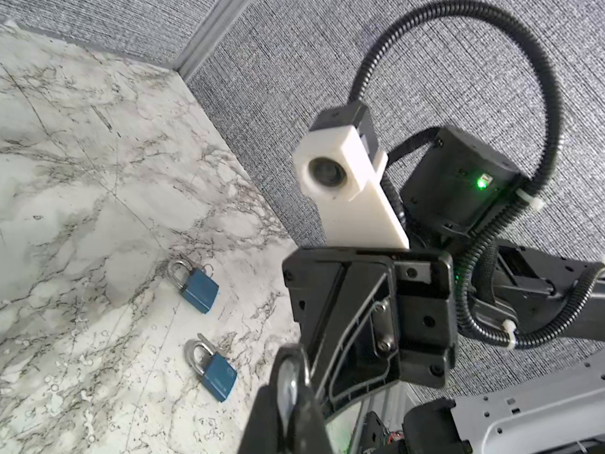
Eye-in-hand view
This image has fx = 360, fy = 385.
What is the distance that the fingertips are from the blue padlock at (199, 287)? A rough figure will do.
364 mm.
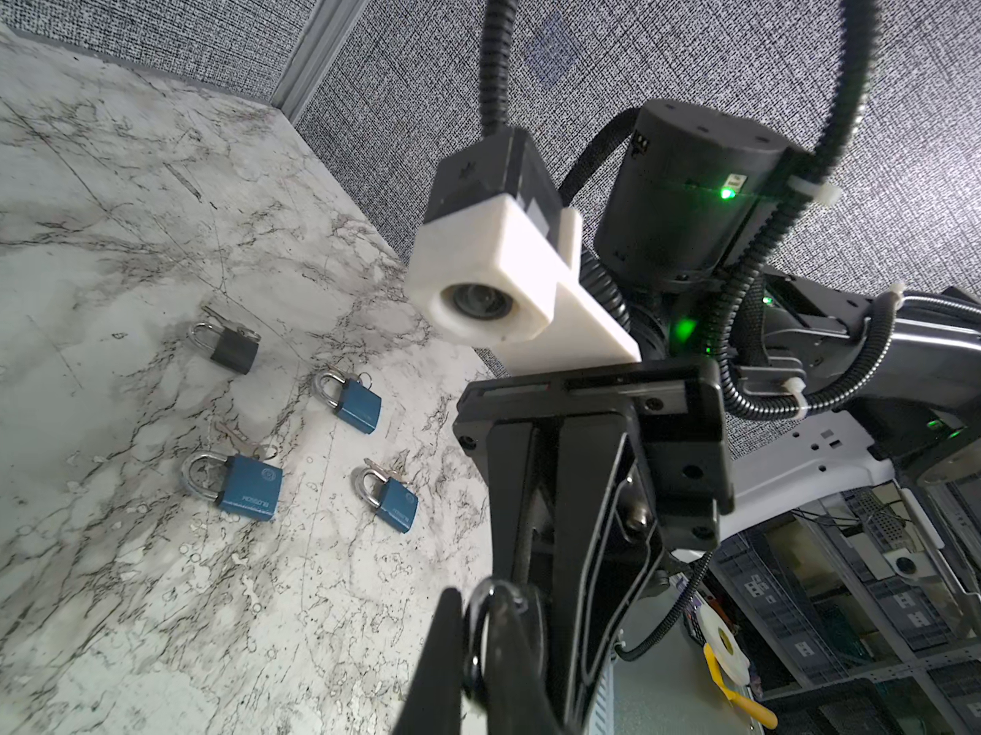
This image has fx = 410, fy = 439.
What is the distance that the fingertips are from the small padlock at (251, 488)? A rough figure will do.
241 mm.
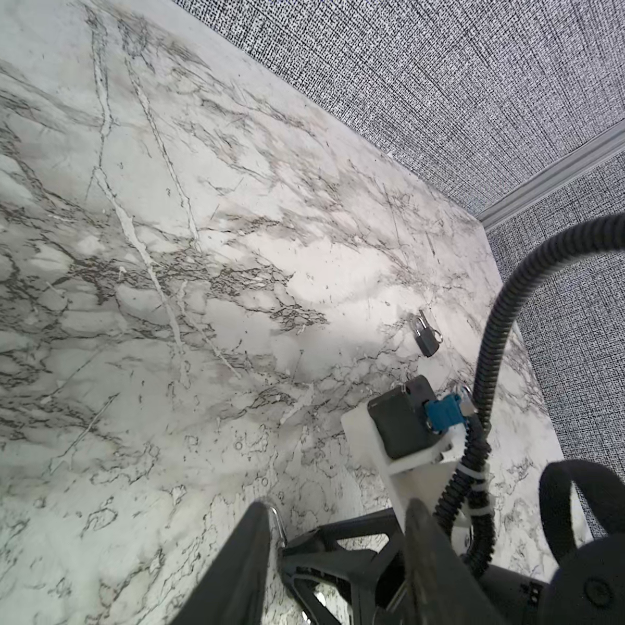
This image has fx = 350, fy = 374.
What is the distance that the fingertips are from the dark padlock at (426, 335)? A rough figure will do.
380 mm.
